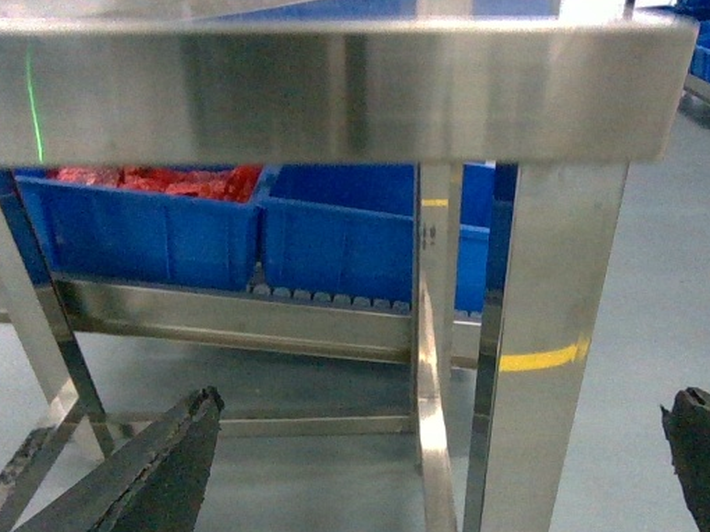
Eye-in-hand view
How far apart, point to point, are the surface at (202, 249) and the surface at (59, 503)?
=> approximately 91.0cm
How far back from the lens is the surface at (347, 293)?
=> approximately 100.8cm
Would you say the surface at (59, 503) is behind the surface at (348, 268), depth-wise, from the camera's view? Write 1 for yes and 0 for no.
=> 0
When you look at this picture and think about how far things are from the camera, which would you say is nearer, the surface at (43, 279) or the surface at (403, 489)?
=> the surface at (43, 279)
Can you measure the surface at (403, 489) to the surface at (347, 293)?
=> approximately 35.9cm
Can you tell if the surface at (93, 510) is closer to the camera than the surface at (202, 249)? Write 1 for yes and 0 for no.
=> 1
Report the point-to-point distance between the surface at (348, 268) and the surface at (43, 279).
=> approximately 46.3cm
